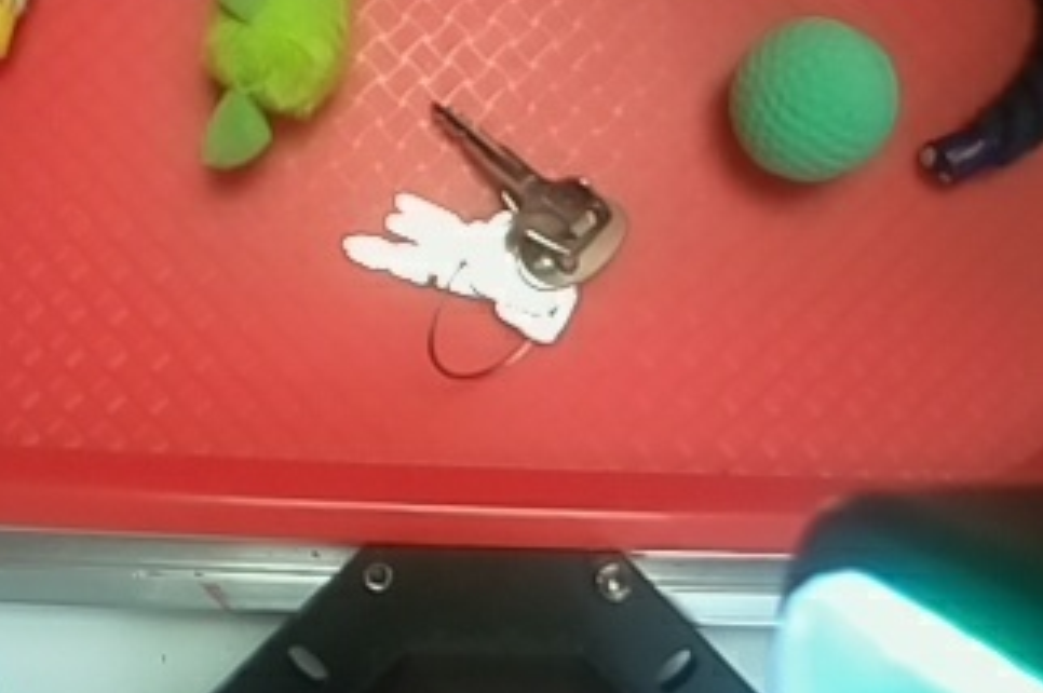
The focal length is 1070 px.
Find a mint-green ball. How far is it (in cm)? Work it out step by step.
Position in the image: (817, 102)
Edges: (730, 100), (898, 100)
Size in pixels = 898 - 730 = 168 px
Real size ≈ 3.9 cm
Depth = focal length · real size / size in pixels = 1070 · 3.9 / 168 = 24.8 cm
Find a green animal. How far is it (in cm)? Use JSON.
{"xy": [276, 8], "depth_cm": 24.7}
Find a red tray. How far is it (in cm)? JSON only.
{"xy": [393, 445], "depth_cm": 27.9}
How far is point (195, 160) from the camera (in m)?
0.282
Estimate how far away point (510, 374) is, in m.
0.281
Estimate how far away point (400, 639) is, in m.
0.265
